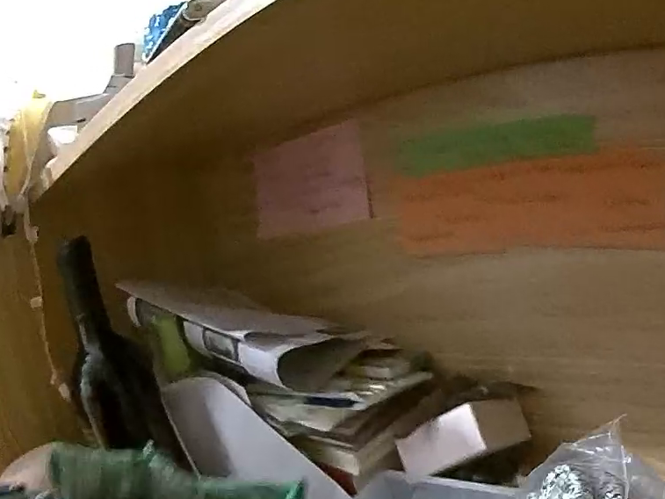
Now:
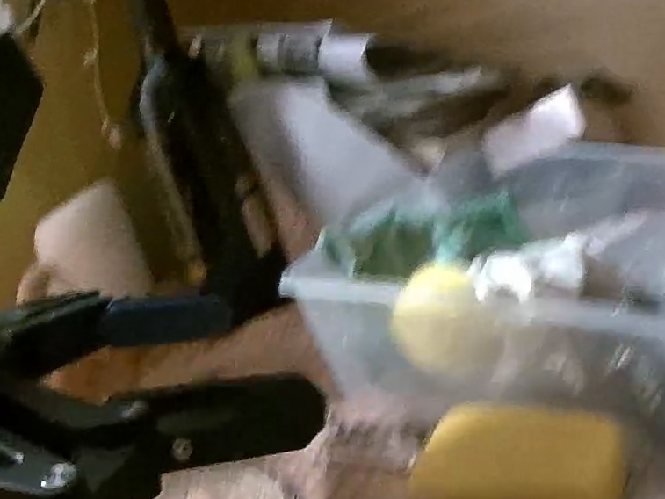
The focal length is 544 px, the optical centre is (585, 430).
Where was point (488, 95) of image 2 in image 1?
[399, 398]
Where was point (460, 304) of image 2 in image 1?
out of view
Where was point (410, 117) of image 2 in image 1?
[326, 431]
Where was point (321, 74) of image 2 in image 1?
[242, 373]
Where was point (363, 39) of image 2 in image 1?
[277, 348]
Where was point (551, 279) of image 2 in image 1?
out of view
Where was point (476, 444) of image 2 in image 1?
out of view
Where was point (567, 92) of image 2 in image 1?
[469, 408]
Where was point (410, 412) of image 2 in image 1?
out of view
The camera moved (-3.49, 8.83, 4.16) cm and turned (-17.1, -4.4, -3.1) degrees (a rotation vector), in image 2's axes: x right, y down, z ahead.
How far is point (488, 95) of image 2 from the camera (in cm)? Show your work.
Match in image 1: (399, 398)
Lens distortion: too large to triangulate
Estimated depth: about 31.0 cm
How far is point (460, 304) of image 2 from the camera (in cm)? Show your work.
Match in image 1: out of view, so can't triangulate
Estimated depth: about 16.4 cm
